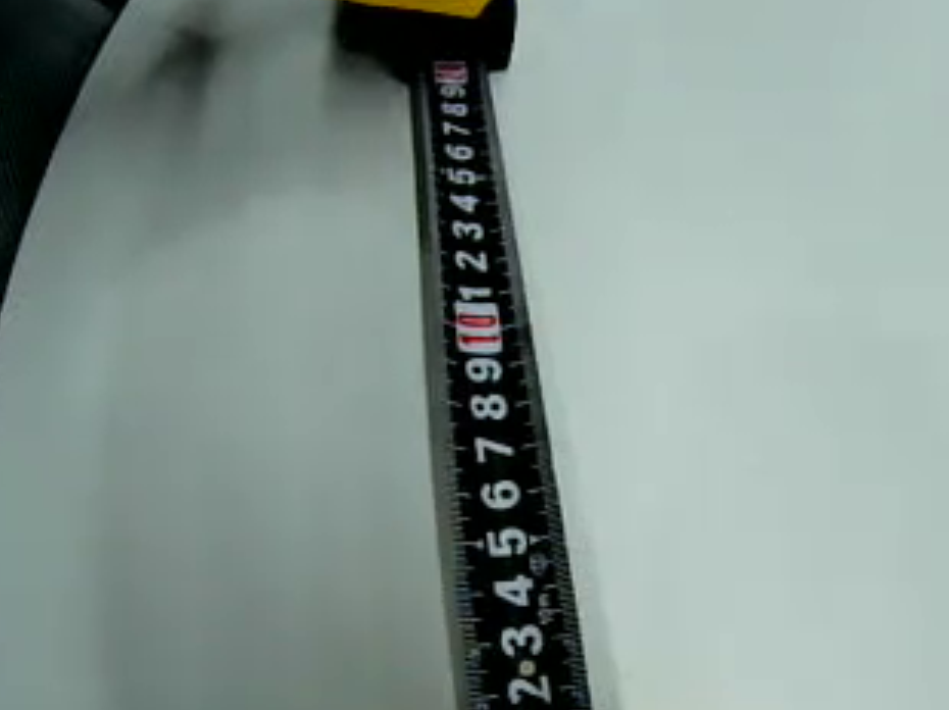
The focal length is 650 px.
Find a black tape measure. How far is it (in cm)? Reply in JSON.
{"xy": [509, 567], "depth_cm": 11.5}
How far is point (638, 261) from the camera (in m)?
0.160
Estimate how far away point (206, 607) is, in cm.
13.4
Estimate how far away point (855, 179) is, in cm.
16.8
